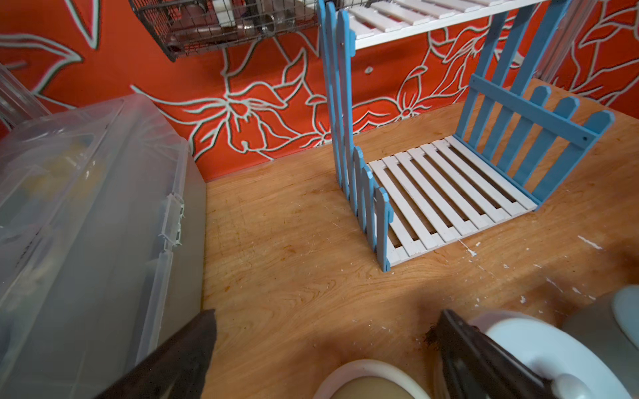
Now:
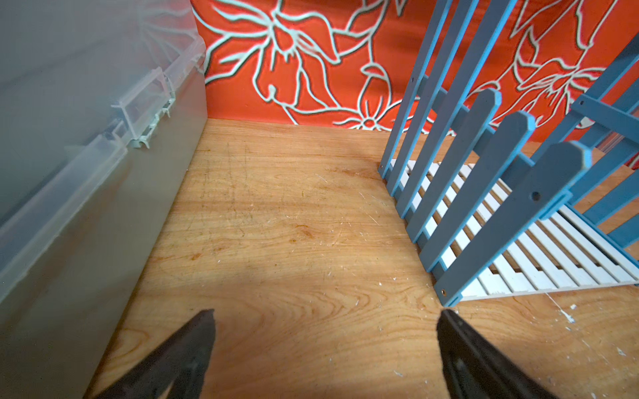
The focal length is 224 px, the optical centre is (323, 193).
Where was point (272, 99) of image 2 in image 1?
[247, 150]
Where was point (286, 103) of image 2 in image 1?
[258, 148]
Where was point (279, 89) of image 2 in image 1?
[249, 141]
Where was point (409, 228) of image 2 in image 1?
[360, 223]
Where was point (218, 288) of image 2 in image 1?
[244, 303]
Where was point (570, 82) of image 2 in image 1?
hidden
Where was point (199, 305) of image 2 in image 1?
[236, 316]
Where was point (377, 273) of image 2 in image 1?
[340, 263]
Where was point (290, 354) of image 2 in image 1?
[291, 327]
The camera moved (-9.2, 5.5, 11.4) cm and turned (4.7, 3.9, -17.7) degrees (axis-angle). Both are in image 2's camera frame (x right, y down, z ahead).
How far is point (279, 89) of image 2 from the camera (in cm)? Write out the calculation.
In image 1: (249, 141)
Lens distortion: small, but non-square pixels can throw off triangulation
Depth by eye ~ 41.3 cm
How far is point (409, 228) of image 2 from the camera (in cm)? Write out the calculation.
In image 1: (360, 223)
Lens distortion: small
Corrected for the turn = (360, 223) rotated by (-4.7, -3.9, 17.7) degrees = (331, 249)
Disparity in x = 331 - 409 = -78 px
Pixels from centre = 331 - 323 = 8 px
Depth = (focal length * move right - pixels from centre * move ahead) / disparity = (224 * (-9.2) - 8 * 11.4) / (-78) = (-2060.8 - 91.2) / (-78) = -2152 / (-78) = 27.6 cm
